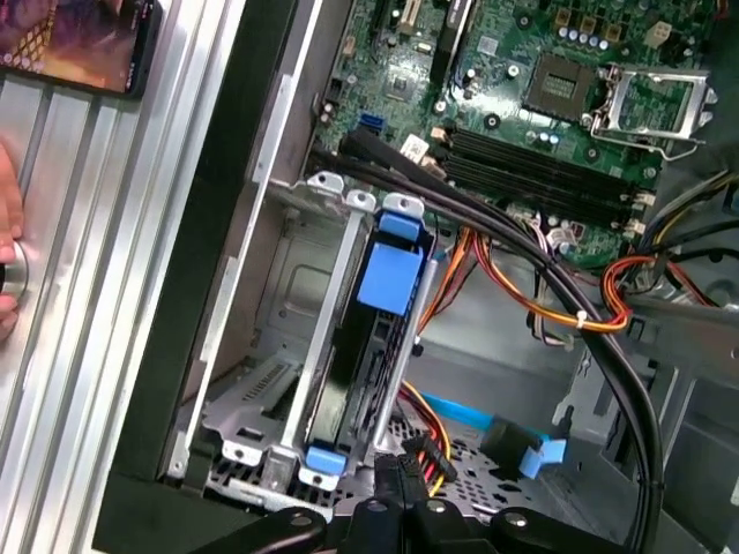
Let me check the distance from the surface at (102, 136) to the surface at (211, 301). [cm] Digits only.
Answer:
25.5
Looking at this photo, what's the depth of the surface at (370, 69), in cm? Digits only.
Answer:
32.7
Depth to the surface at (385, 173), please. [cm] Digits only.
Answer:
26.4
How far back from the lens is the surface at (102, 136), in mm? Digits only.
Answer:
353
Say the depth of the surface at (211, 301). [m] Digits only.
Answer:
0.183
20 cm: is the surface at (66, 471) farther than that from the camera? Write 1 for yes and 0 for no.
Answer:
1
